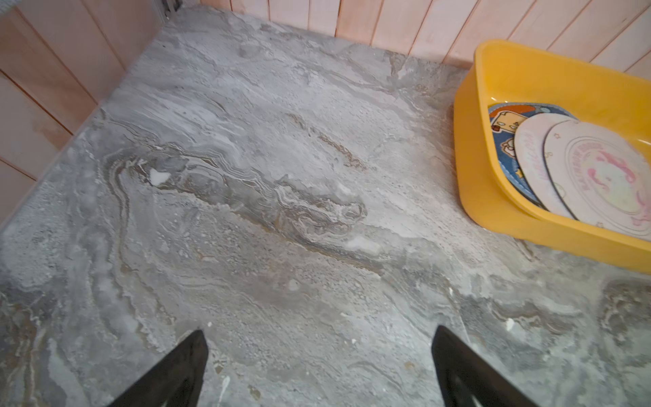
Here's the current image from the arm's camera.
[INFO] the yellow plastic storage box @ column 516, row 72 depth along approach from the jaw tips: 306 millimeters
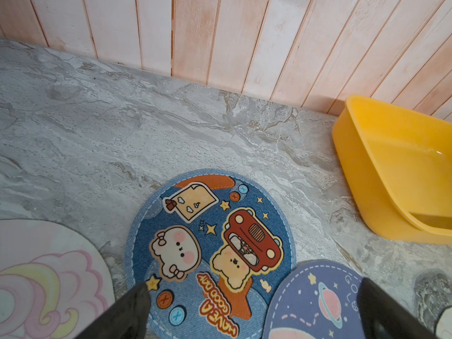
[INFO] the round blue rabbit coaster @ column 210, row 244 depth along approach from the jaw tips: 105 millimeters
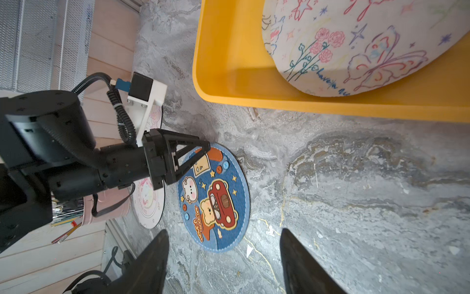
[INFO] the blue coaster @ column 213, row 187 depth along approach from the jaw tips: 174 millimeters
